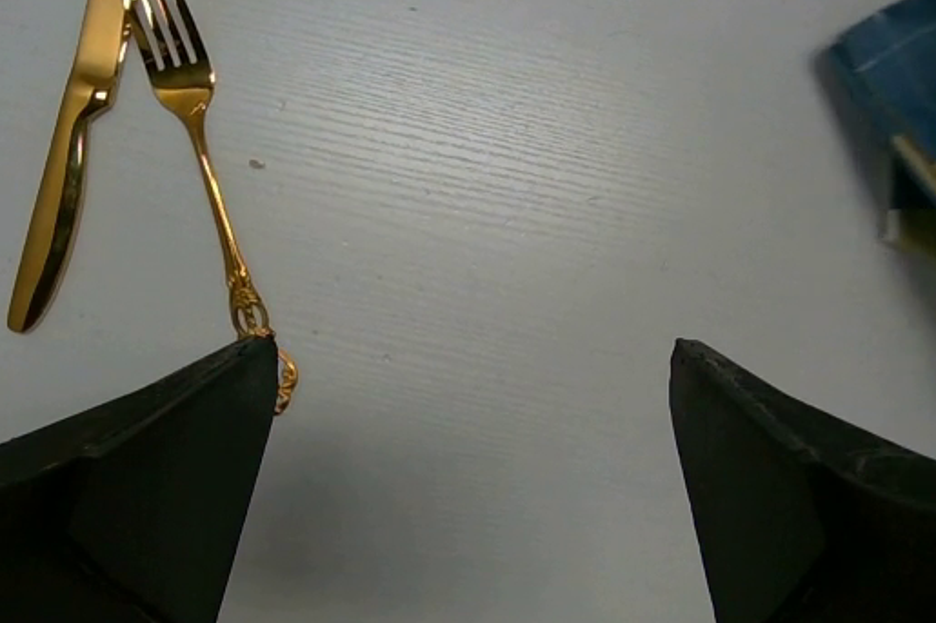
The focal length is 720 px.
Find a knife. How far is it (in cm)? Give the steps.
Position in the image: (95, 75)
Opposite edges: (68, 82), (116, 94)
Span in the image = √((116 − 68)² + (94 − 82)²) = 49 px
True span ≈ 2.0 cm
Distance from the camera = focal length × true span ÷ span in the image = 720 × 2.0 ÷ 49 = 29.4 cm
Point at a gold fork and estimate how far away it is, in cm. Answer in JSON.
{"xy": [184, 84], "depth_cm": 31.1}
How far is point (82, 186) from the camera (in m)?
0.303
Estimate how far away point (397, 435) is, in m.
0.330
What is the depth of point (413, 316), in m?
0.331
